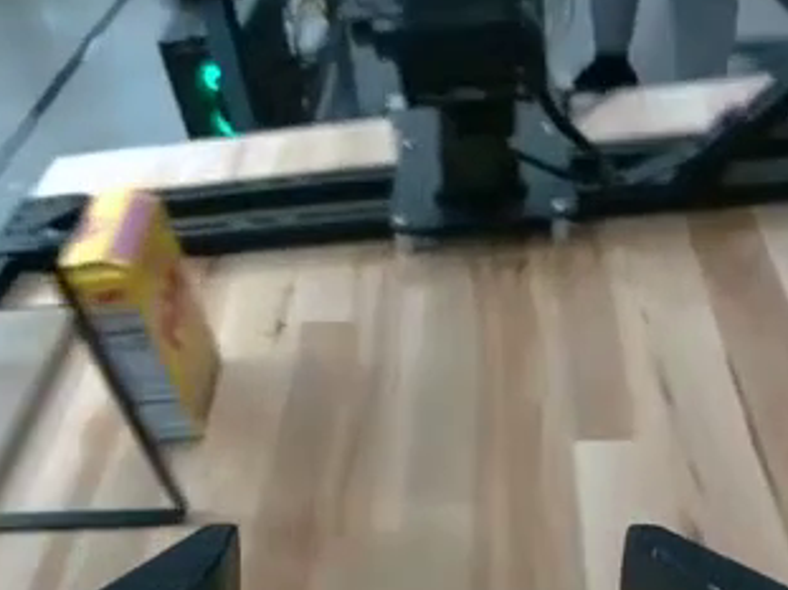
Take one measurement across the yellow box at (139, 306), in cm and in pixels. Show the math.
Physical span ≈ 14.1 cm
Opposite edges: (96, 199), (191, 437)
Apparent span = √((191 − 96)² + (437 − 199)²) = 256 px
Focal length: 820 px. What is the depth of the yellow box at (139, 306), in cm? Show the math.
Depth = focal length × physical span / apparent span = 820 × 14.1 / 256 = 45.2 cm
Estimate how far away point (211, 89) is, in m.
2.070
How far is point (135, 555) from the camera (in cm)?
43.5
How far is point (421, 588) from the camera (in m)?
0.391
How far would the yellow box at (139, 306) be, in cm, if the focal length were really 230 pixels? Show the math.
Depth = focal length × physical span / apparent span = 230 × 14.1 / 256 = 12.7 cm
